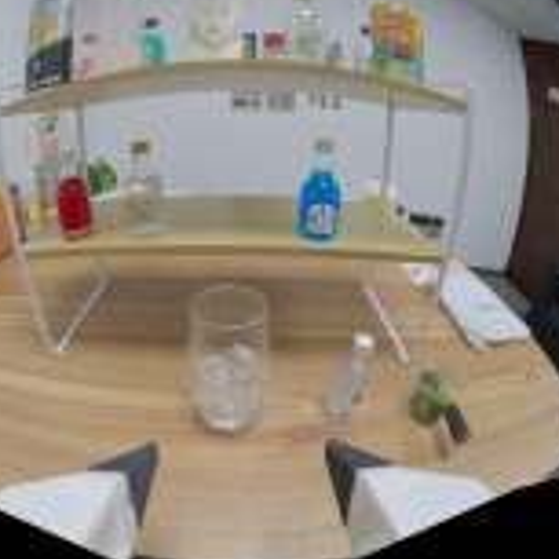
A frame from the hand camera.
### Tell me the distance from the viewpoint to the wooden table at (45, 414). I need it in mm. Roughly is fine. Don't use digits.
Two hundred sixty millimetres.

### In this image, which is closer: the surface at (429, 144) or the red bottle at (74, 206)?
The red bottle at (74, 206).

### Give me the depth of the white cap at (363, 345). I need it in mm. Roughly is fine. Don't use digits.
Two hundred seventy-five millimetres.

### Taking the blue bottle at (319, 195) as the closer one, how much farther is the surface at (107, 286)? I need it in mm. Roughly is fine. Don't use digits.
Two hundred twenty millimetres.

